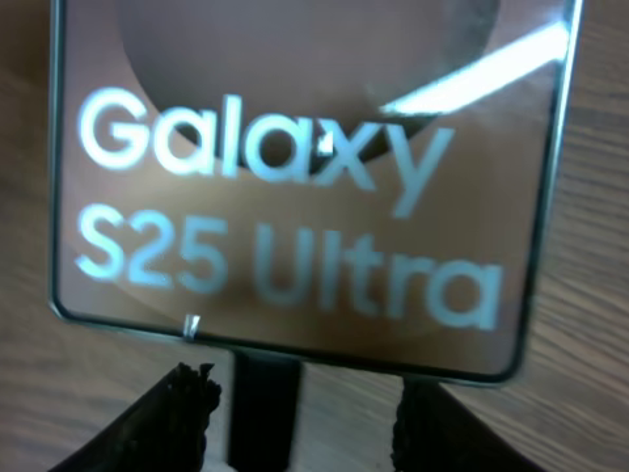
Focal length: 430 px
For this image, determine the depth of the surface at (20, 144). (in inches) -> 11.2 in
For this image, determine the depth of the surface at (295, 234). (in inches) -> 2.5 in
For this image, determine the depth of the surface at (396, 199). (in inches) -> 2.4 in
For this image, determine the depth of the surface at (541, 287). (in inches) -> 9.9 in
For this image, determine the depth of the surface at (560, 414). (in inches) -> 9.7 in
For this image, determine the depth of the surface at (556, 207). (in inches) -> 10.0 in
